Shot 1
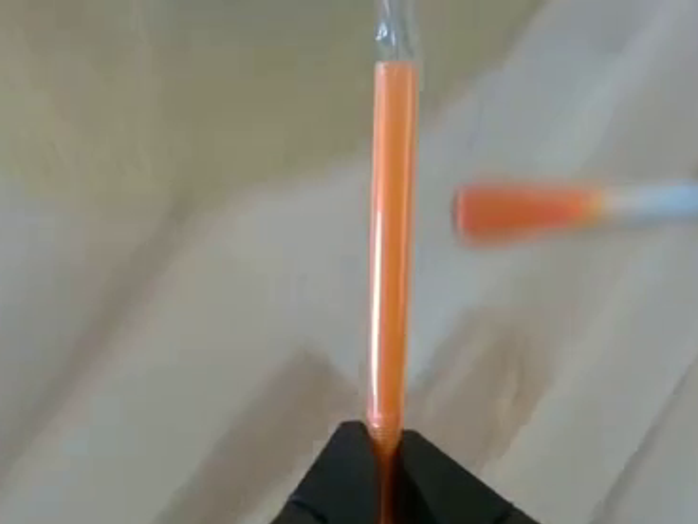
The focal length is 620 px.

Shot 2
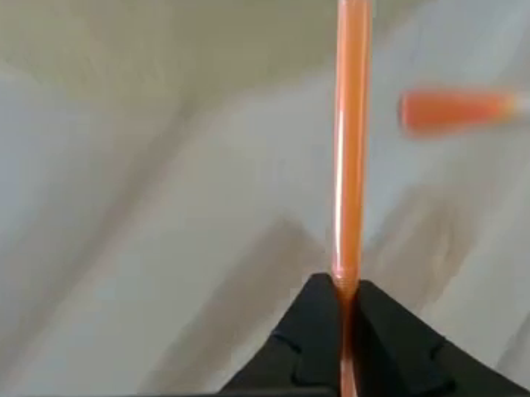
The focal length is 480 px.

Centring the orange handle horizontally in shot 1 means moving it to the left.
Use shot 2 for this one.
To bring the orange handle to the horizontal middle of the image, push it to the left.
